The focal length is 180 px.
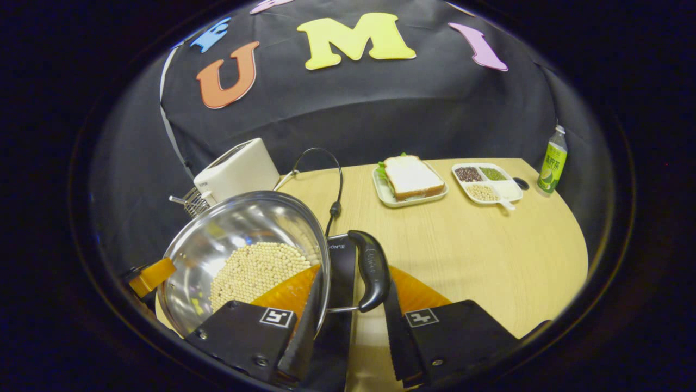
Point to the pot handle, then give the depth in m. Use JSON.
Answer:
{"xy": [371, 268], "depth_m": 0.119}

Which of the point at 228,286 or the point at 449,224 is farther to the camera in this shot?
the point at 449,224

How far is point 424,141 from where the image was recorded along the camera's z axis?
54.9 cm

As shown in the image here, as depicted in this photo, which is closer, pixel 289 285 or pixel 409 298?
pixel 409 298

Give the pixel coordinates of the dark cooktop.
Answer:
[341,256]

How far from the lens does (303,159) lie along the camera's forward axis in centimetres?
63.4

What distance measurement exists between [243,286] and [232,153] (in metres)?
0.353

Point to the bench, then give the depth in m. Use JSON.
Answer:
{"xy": [489, 256], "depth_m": 0.201}

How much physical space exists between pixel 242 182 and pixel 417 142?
1.840 feet

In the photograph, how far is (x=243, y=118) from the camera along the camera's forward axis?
1.584ft

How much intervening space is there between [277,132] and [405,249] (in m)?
0.579

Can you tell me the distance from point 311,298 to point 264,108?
2.110ft

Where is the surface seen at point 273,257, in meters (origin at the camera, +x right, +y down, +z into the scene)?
(-0.105, 0.089, 0.218)

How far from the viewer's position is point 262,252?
0.227 metres

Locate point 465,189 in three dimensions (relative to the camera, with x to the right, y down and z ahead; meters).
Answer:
(0.254, -0.028, 0.320)

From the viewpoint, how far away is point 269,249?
9.05 inches

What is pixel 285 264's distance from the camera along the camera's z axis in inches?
8.08

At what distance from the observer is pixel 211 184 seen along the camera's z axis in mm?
275

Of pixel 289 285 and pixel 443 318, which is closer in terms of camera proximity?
pixel 443 318

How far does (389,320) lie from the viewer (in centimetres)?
7.2
